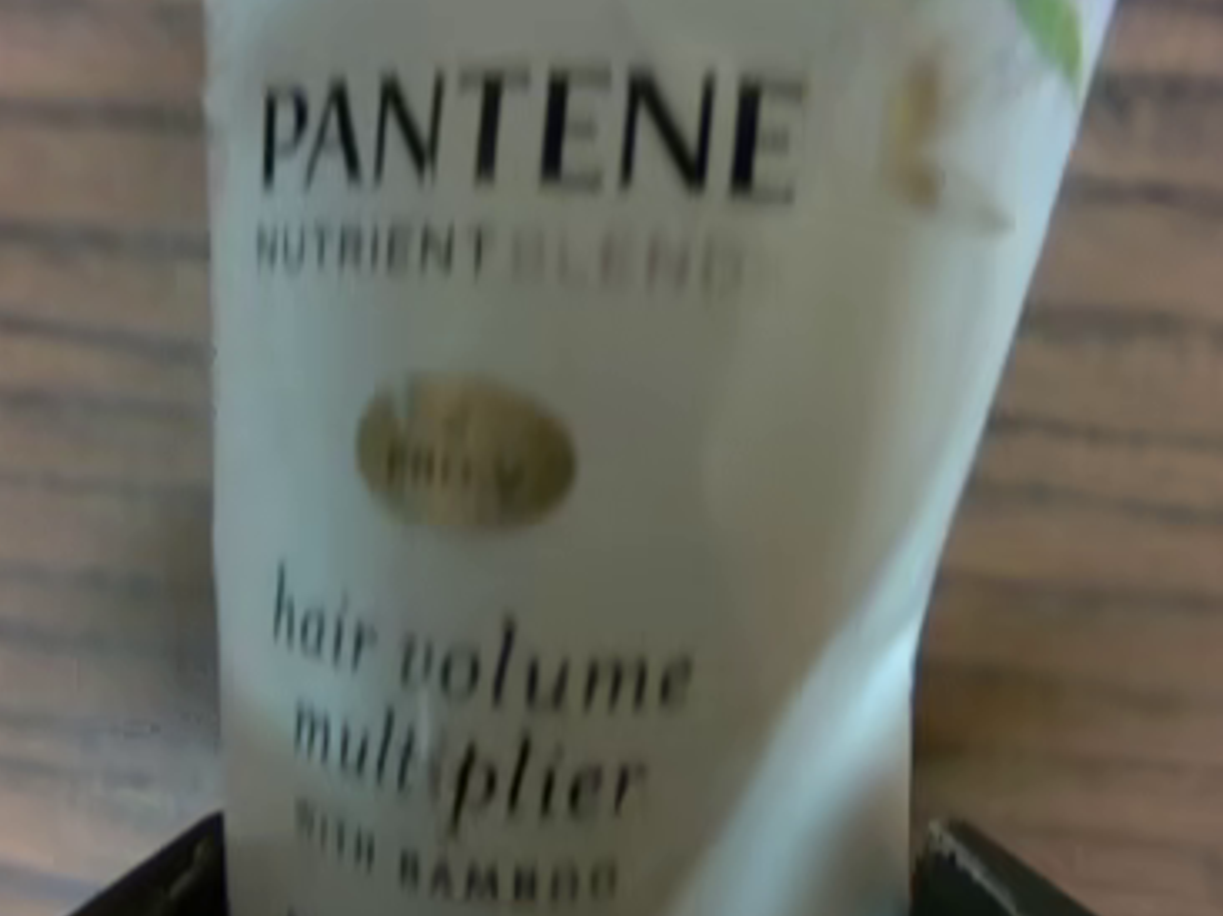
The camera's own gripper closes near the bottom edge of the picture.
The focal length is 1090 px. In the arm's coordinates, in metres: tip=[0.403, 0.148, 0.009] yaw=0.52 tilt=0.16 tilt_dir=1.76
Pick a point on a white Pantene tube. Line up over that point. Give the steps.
White Pantene tube: at (643, 128)
Where the gripper would land: (576, 878)
Error right in the image ≈ 0.003 m
Error up in the image ≈ 0.062 m
Image right, in the arm's axes = (cos(yaw), sin(yaw)) = (cos(0.52), sin(0.52)) = (0.868, 0.497)
Image up, in the arm's axes = (-sin(yaw), cos(yaw)) = (-0.497, 0.868)
Move = error right * image right + error up * image up = 0.003 * (0.868, 0.497) + 0.062 * (-0.497, 0.868) = (-0.028, 0.055) m
New position = tip + move = (0.403, 0.148) + (-0.028, 0.055) = (0.375, 0.203) m
Distance to move = sqrt((-0.028)^2 + 0.055^2) = 0.062 m
Lined up before the move (within 0.02 m)? 0.062 >= 0.02, so no
